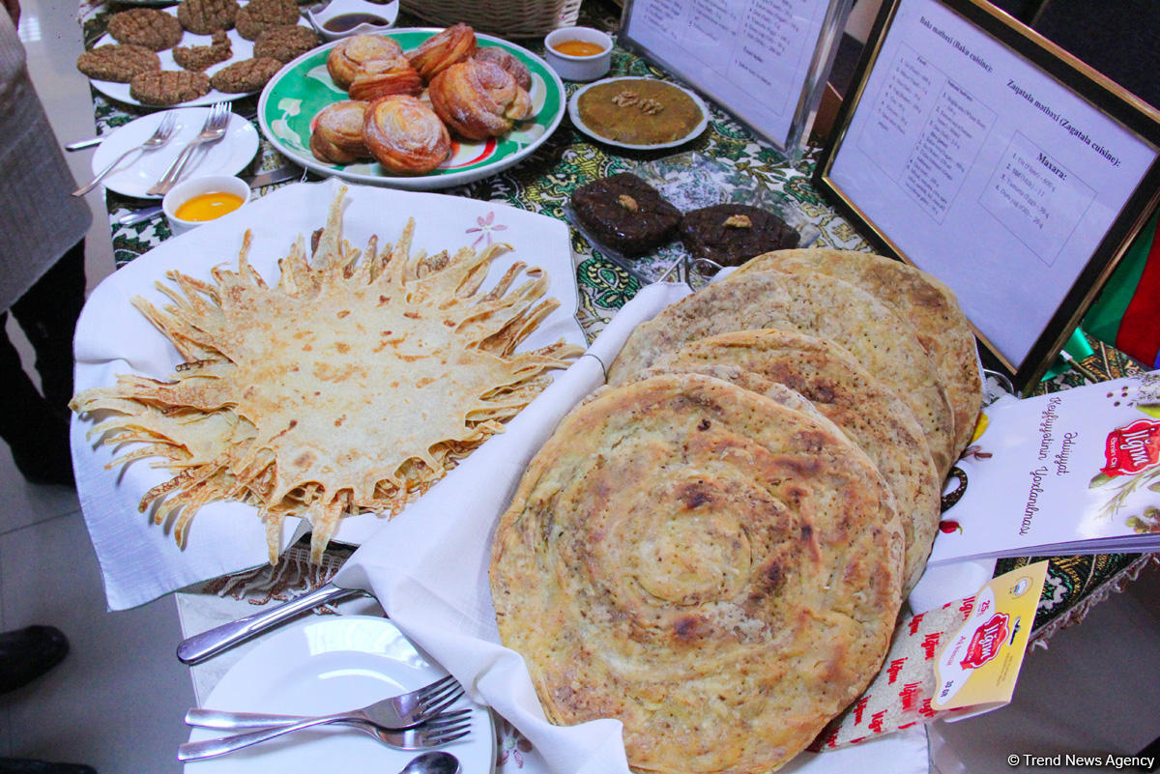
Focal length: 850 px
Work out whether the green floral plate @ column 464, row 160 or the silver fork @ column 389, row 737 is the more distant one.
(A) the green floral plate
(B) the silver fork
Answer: (A)
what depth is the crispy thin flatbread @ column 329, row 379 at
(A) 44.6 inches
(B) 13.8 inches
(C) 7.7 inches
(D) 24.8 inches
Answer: (D)
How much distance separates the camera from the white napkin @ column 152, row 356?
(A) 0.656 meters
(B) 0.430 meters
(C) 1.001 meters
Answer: (A)
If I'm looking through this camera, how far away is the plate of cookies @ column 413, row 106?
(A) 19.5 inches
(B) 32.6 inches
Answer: (B)
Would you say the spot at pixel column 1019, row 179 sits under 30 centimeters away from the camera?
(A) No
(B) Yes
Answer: (A)
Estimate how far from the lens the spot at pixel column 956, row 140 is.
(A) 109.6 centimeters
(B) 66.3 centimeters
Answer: (B)
